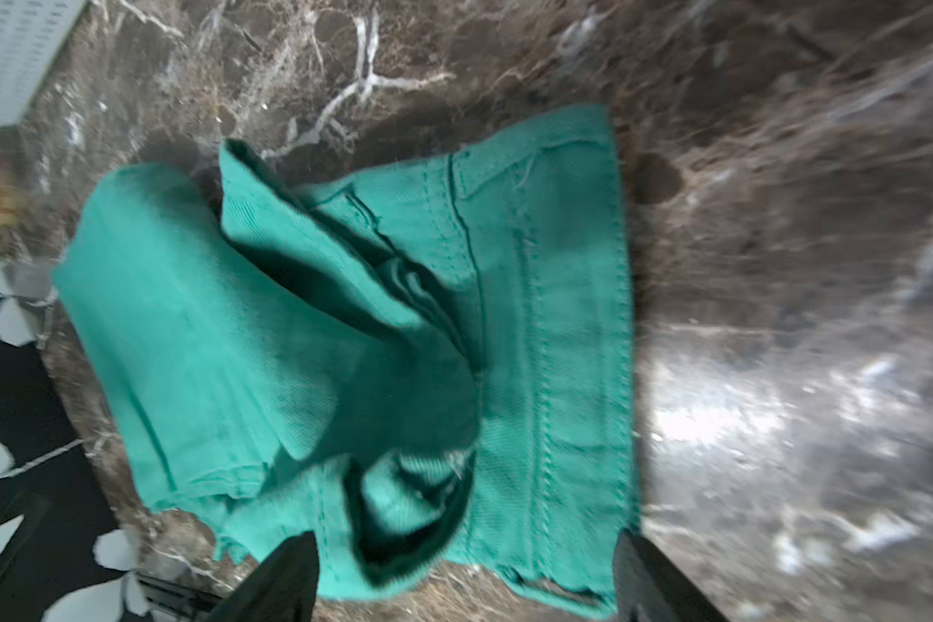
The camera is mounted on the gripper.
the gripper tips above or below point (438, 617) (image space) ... above
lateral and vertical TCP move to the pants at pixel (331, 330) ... left by 5.9 cm, up by 0.6 cm
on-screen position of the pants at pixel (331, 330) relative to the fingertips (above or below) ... above
